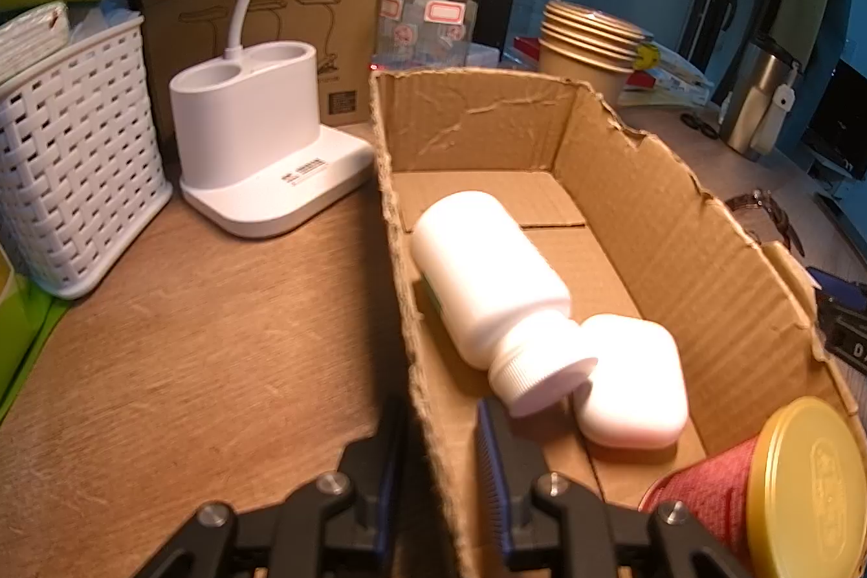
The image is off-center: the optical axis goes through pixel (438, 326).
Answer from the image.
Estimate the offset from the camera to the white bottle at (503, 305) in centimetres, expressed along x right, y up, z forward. (2.0, 0.1, 11.6)
